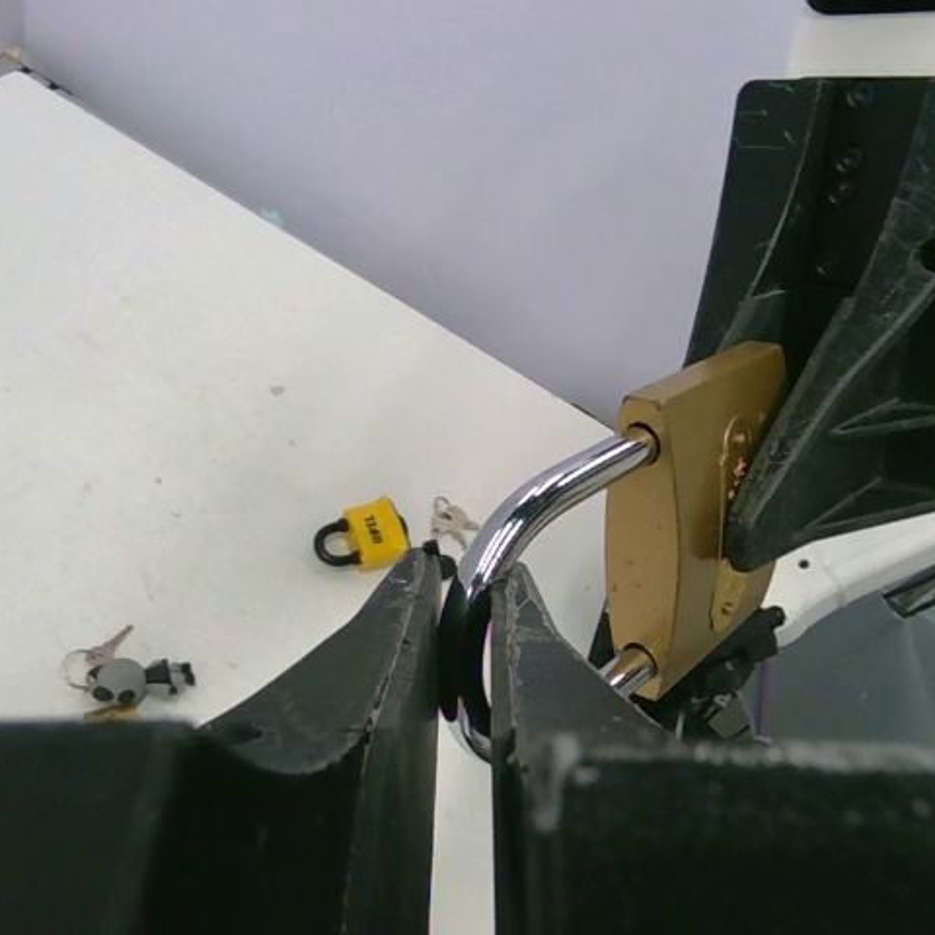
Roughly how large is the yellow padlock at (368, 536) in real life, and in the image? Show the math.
True span ≈ 6.8 cm
Endpoints: (315, 554), (406, 524)
Span in pixels = √((406 − 315)² + (554 − 524)²) = 96 px
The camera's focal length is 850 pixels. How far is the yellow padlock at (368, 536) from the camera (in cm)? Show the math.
Distance = focal length × true span ÷ span in pixels = 850 × 6.8 ÷ 96 = 60.2 cm
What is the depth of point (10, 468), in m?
0.548
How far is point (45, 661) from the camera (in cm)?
48.7
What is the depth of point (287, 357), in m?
0.709
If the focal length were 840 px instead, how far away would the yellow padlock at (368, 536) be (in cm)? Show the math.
Distance = focal length × true span ÷ span in pixels = 840 × 6.8 ÷ 96 = 59.5 cm
